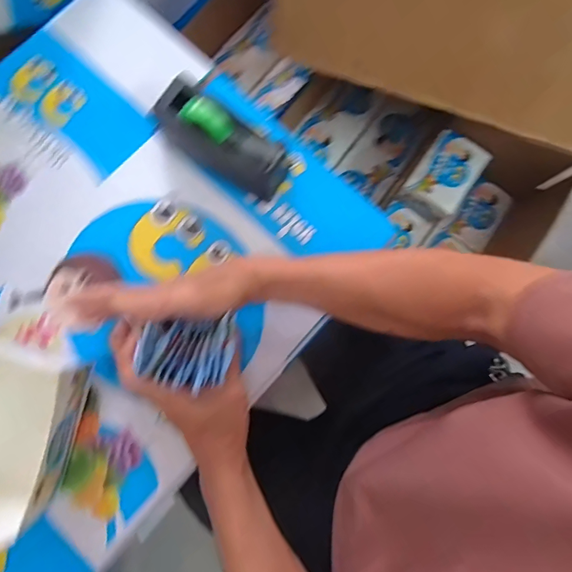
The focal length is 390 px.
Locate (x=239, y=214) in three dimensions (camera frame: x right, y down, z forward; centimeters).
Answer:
(-5.5, -8.5, 45.3)

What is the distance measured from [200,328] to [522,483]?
0.244m

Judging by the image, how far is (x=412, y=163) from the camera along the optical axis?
0.722 metres

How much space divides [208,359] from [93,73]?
0.394m

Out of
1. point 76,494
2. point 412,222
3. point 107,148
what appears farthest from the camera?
point 412,222

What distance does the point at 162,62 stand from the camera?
0.477 m

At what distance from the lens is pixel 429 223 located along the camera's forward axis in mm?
791

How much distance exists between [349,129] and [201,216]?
40.8 cm

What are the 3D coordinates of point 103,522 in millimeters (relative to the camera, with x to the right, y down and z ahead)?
(-185, 237, 409)

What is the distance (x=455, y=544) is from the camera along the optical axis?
0.845 feet

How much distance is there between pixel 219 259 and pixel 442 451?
283mm

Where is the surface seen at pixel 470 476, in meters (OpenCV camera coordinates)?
(0.123, 0.126, 0.278)

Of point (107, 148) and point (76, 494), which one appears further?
point (107, 148)

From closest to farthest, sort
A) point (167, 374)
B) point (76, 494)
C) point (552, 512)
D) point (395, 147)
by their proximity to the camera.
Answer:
point (552, 512)
point (167, 374)
point (76, 494)
point (395, 147)

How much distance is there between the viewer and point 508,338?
12.22 inches

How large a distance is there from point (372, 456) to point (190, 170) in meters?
0.360

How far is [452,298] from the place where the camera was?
330mm

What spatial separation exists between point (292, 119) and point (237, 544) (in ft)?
2.150

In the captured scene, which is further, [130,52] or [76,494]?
[130,52]

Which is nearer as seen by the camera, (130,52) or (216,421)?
(216,421)

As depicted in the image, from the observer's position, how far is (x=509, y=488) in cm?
24.4

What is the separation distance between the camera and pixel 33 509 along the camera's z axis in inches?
13.93

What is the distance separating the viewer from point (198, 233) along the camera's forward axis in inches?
17.66
